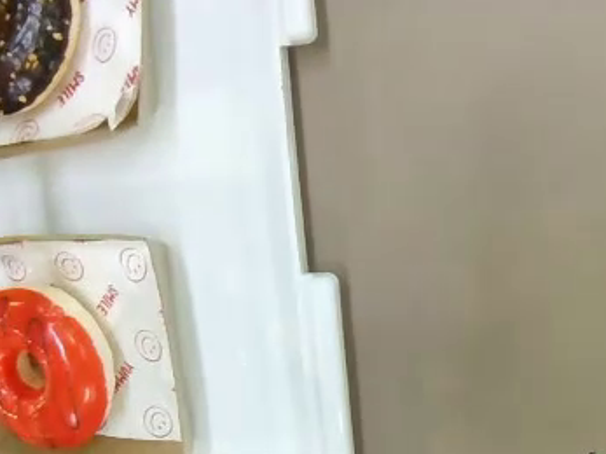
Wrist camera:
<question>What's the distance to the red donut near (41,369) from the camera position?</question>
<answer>about 0.328 m</answer>
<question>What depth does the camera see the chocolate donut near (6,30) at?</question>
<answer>about 0.288 m</answer>
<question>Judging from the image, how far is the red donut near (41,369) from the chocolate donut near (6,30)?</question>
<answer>about 0.183 m</answer>
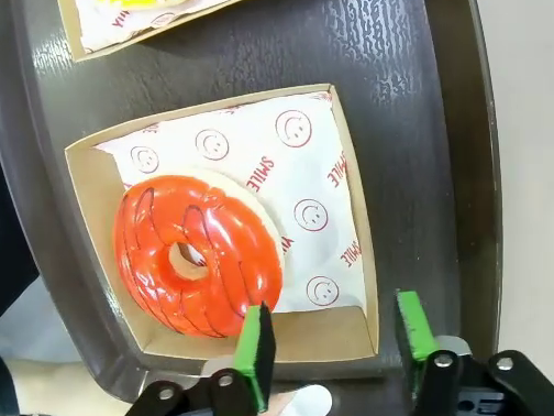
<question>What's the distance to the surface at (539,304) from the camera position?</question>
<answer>about 0.406 m</answer>
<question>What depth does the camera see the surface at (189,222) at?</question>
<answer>about 0.188 m</answer>
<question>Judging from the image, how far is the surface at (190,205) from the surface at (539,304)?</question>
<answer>about 0.440 m</answer>
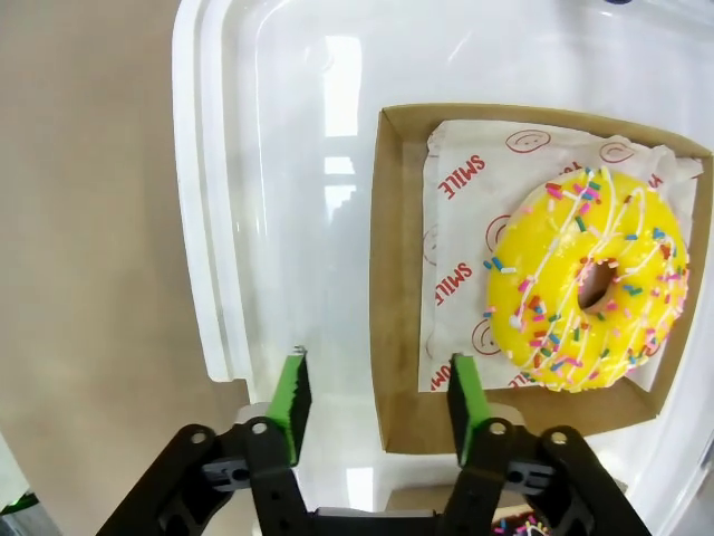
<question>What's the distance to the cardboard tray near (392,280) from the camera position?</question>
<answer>about 0.154 m</answer>
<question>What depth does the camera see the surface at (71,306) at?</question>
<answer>about 0.182 m</answer>
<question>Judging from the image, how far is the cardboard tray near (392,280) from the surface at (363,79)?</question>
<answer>about 0.077 m</answer>
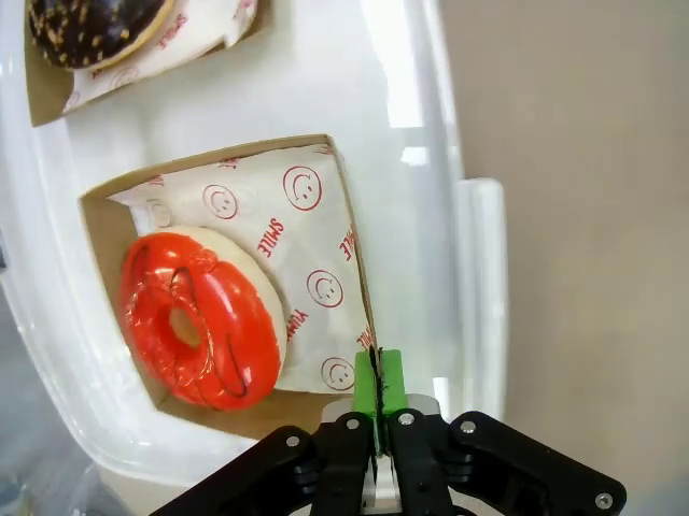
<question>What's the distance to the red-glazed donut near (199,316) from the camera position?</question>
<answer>about 0.165 m</answer>
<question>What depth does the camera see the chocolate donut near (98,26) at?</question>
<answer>about 0.128 m</answer>
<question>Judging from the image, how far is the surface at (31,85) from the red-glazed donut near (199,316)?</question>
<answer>about 0.155 m</answer>
